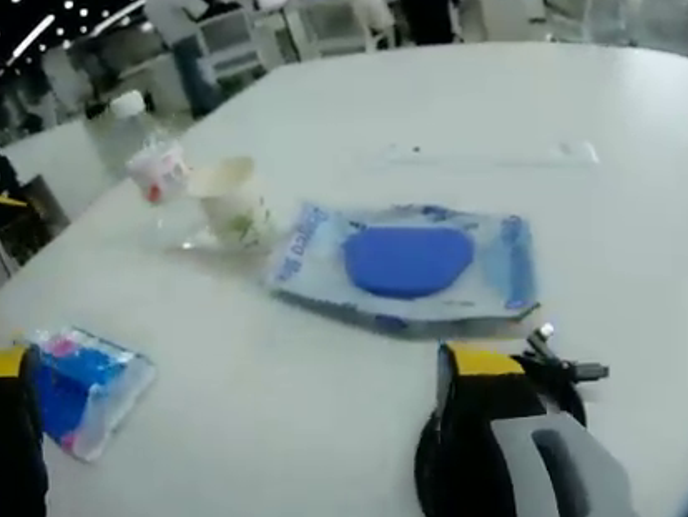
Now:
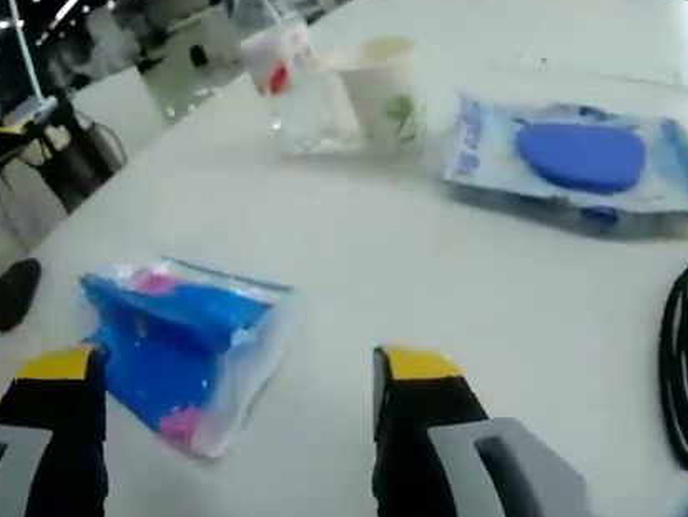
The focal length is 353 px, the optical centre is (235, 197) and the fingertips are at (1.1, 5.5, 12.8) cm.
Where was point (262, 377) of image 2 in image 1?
[118, 416]
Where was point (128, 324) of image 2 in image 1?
[44, 374]
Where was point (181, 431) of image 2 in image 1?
[68, 441]
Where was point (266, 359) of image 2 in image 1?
[121, 406]
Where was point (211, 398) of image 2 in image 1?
[82, 424]
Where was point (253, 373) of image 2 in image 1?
[113, 413]
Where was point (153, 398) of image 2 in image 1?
[55, 421]
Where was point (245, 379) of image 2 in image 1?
[108, 416]
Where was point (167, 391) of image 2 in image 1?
[61, 417]
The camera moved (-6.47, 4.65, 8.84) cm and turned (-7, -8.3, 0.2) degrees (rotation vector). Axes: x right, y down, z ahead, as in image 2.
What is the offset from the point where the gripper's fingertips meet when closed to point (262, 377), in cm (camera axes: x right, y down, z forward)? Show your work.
Same point in image 1: (118, 416)
Lens distortion: too large to triangulate
Depth ≈ 15.5 cm
Right of the camera ≈ 1.3 cm
Down from the camera ≈ 8.7 cm
Offset = (right, down, depth) − fingertips = (1.3, 8.7, 15.5) − (1.1, 5.5, 12.8) = (0.2, 3.2, 2.7) cm
Would closing now pinch that exact spot? no
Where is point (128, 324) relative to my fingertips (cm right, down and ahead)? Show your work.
Same point in image 1: (44, 374)
Lens distortion: too large to triangulate
Depth ≈ 19.7 cm
Right of the camera ≈ -6.4 cm
Down from the camera ≈ 7.7 cm
Offset = (right, down, depth) − fingertips = (-6.4, 7.7, 19.7) − (1.1, 5.5, 12.8) = (-7.5, 2.2, 6.9) cm
Would closing now pinch that exact spot? no
